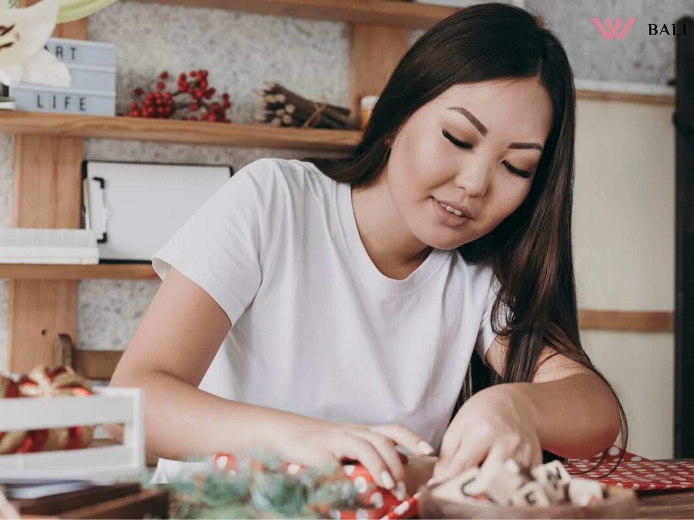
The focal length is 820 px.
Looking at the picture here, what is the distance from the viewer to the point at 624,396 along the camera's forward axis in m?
2.64

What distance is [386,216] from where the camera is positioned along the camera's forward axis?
1266 millimetres

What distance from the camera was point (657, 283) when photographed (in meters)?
2.71

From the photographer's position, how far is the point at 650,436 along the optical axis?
264cm

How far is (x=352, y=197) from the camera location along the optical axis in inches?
51.5

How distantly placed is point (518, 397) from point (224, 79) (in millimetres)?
1801

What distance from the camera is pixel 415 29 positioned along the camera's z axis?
252cm

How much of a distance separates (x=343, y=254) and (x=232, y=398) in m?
0.27

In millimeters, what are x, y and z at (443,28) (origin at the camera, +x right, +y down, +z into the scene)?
(135, -323, 1146)

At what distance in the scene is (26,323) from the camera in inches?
84.7

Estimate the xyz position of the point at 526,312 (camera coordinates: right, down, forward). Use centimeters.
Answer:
(26, 8, 120)

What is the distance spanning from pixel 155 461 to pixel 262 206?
510 mm

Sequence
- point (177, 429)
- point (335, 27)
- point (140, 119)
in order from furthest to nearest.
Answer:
point (335, 27), point (140, 119), point (177, 429)

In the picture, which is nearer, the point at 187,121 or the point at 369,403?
the point at 369,403

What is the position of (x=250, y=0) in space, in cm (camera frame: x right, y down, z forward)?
(-27, -72, 227)

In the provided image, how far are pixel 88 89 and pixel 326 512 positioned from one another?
181 centimetres

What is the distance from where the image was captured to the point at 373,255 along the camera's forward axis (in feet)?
4.23

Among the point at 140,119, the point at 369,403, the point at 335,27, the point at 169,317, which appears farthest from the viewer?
the point at 335,27

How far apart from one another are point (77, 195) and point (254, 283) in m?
1.21

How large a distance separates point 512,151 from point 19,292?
1.56 meters

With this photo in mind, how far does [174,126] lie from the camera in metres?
2.11

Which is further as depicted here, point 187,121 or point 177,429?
point 187,121
